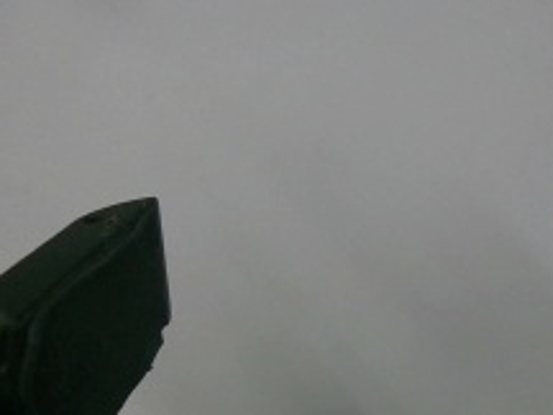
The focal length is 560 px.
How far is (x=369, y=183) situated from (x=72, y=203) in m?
0.10

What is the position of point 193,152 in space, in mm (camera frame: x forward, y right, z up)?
(210, -29, 20)

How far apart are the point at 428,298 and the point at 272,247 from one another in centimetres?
5.4

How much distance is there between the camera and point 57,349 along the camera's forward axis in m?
0.07

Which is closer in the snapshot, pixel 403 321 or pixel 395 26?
pixel 403 321

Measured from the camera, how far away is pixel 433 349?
166 millimetres

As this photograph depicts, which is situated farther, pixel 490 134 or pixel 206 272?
pixel 490 134

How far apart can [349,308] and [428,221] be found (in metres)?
0.04

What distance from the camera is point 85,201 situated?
0.20m

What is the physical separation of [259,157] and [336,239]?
0.04 meters

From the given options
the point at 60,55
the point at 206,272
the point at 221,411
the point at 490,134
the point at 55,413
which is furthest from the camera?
the point at 60,55

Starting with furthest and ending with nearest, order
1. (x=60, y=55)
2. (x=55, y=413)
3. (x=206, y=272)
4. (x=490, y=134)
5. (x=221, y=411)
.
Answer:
(x=60, y=55)
(x=490, y=134)
(x=206, y=272)
(x=221, y=411)
(x=55, y=413)

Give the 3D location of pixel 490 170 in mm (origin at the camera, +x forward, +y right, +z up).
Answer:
(199, 80, 14)

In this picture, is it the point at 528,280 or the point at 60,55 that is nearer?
the point at 528,280

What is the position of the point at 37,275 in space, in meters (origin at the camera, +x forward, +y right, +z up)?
(0.072, -0.028, -0.008)

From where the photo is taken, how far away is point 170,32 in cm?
24.4

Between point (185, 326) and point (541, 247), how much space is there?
12.0cm

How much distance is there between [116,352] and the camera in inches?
3.05

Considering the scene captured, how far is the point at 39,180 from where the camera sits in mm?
206

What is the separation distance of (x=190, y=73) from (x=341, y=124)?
0.215 ft

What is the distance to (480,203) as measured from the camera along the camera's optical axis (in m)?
0.19

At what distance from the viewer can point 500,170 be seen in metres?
0.20

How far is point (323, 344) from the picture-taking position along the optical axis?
0.17 metres
